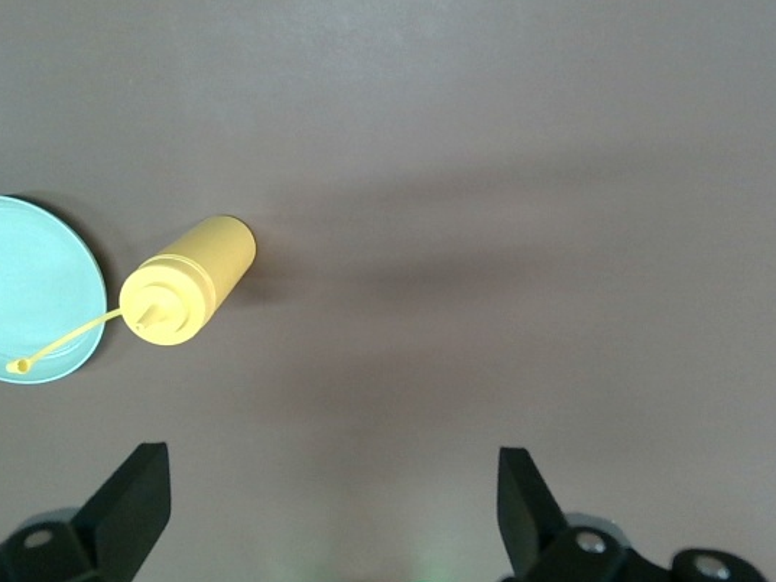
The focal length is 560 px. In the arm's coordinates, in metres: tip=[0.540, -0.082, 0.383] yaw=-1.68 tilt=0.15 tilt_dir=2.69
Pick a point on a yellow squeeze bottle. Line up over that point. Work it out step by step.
Yellow squeeze bottle: pixel (178, 288)
Where the gripper would land: (381, 214)
Gap right in the picture ≈ -0.137 m
Gap up in the picture ≈ -0.022 m
Picture right, in the arm's axes = (cos(yaw), sin(yaw)) = (cos(-1.68), sin(-1.68)) = (-0.109, -0.994)
Picture up, in the arm's axes = (-sin(yaw), cos(yaw)) = (0.994, -0.109)
Move = gap right · picture right + gap up · picture up = -0.137 · (-0.109, -0.994) + (-0.022) · (0.994, -0.109) = (-0.007, 0.139) m
New position = tip + move = (0.540, -0.082) + (-0.007, 0.139) = (0.533, 0.057) m
Length of the move = √((-0.007)² + 0.139²) = 0.139 m
Already lined up (within 0.02 m)? 0.139 ≥ 0.02, so no
